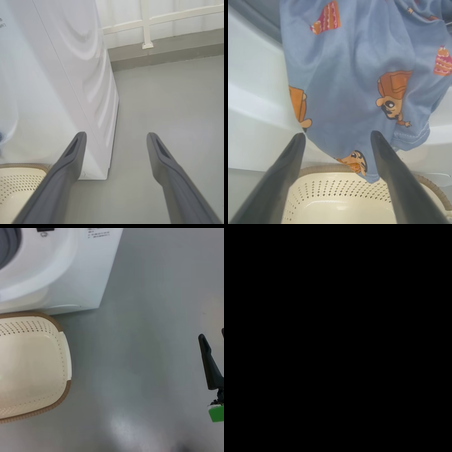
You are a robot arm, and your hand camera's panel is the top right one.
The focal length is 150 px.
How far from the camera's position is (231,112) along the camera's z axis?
15.7cm

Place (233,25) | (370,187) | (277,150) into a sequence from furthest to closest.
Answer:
(370,187)
(277,150)
(233,25)

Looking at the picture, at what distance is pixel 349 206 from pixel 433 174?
20.4 centimetres

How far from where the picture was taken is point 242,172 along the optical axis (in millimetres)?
349

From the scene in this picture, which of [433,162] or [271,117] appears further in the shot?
[433,162]

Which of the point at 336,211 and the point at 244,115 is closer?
the point at 244,115

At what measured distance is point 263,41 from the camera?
0.382 ft

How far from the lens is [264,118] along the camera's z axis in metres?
0.169

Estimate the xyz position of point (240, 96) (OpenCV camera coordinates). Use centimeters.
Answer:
(-10.1, -1.5, 15.4)

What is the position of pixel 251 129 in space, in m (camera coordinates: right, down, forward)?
(-0.107, 0.021, 0.182)

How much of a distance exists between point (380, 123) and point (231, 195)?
374mm

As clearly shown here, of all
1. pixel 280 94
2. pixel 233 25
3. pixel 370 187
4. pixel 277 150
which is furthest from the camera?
pixel 370 187

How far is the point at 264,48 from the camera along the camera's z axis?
12.1 cm

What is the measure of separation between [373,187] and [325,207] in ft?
0.414

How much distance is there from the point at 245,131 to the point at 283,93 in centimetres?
8.1

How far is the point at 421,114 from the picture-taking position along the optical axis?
0.134 m

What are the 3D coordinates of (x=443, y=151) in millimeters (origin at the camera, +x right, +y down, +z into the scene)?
(158, 60, 218)

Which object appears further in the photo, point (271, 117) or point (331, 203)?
point (331, 203)

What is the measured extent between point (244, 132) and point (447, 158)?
0.309 metres

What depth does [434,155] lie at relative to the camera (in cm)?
23.1

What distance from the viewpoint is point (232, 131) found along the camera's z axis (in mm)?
187

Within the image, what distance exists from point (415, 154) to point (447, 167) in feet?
0.311

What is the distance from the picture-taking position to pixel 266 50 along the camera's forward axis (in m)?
0.122
